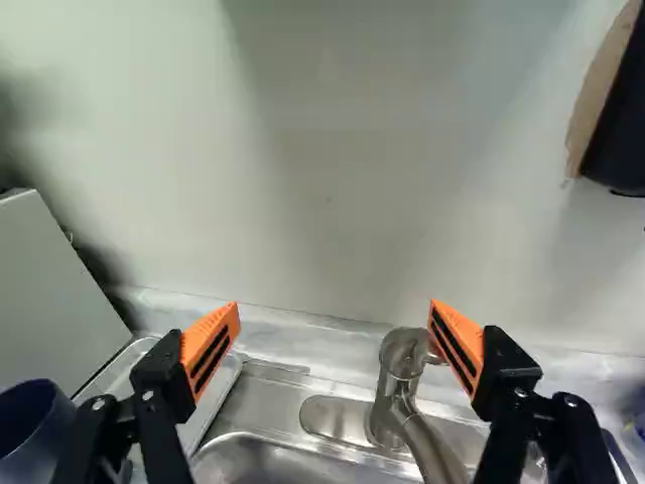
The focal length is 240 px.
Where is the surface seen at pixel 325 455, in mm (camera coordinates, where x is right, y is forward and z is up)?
(-9, 327, -278)

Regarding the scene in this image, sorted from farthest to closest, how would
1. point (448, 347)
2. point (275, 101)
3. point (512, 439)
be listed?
point (275, 101), point (448, 347), point (512, 439)

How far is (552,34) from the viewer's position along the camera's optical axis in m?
0.181

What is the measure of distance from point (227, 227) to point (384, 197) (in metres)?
0.229

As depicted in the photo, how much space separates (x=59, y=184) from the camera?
38.3cm

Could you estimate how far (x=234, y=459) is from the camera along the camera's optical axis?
1.102 feet

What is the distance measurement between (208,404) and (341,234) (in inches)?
13.07

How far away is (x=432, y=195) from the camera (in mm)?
267

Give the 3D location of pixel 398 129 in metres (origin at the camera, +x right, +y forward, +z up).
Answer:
(0.067, 0.241, 0.122)

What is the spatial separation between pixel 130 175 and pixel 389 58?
14.59 inches

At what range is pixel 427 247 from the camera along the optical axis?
0.991 ft

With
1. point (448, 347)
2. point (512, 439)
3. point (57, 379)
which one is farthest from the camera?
point (57, 379)

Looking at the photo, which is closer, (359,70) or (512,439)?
(512,439)

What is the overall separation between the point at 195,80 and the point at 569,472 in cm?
39.3

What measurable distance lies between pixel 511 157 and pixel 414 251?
137mm

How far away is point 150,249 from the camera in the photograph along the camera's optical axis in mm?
417

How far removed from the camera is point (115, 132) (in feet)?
1.024

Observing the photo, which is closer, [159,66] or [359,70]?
[359,70]

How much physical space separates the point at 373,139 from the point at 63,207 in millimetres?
535

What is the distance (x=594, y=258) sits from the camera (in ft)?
0.871

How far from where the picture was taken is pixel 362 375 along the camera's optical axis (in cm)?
41.2

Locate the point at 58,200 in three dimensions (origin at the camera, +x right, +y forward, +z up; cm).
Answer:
(-47.0, 40.3, 8.9)

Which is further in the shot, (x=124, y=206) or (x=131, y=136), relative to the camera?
(x=124, y=206)
